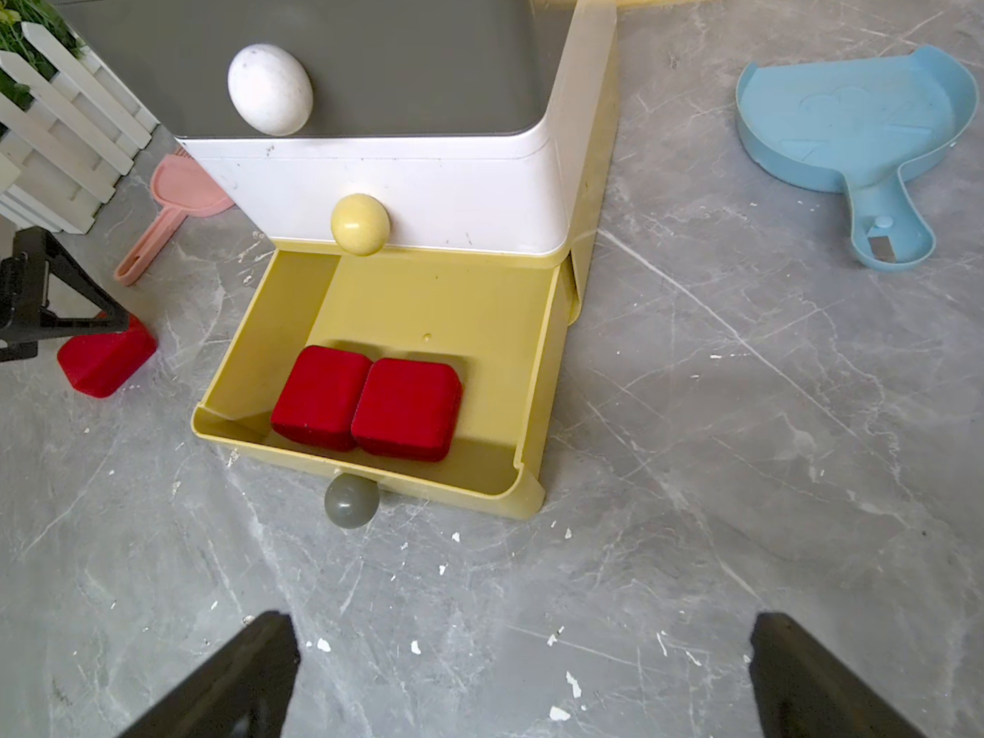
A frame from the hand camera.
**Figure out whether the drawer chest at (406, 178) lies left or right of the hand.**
left

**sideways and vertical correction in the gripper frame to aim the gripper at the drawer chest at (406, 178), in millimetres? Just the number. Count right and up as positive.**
(-50, 60)

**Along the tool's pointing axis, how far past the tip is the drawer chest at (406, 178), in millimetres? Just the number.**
169

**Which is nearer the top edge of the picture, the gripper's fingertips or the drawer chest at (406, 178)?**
the drawer chest at (406, 178)

